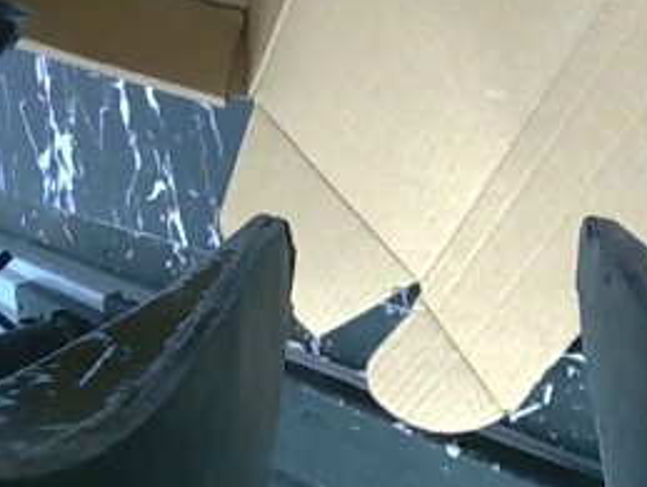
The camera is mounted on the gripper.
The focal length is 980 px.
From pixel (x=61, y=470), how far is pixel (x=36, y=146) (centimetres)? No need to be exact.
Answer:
roughly 58 centimetres
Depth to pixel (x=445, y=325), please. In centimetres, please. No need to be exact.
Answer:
roughly 31 centimetres
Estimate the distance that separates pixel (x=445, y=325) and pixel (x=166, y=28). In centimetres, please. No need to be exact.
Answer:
roughly 14 centimetres
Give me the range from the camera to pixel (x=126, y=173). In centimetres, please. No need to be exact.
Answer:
roughly 51 centimetres
